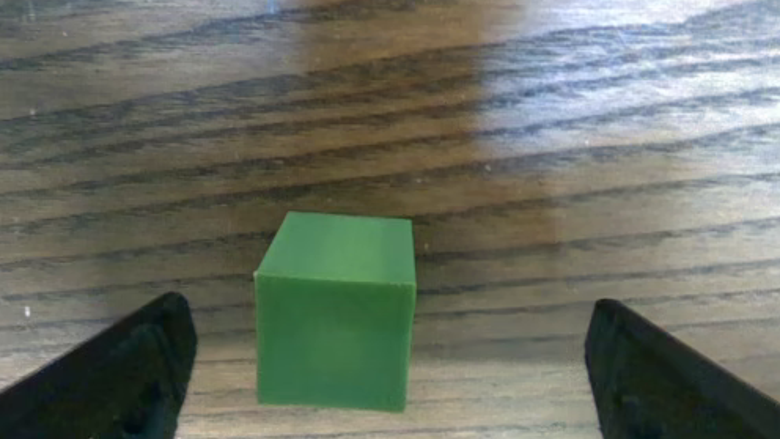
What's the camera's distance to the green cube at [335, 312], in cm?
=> That's 8.1 cm.
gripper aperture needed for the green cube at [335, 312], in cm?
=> About 2.5 cm, judging by the image.
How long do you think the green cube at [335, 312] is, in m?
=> Roughly 0.036 m at its longest.
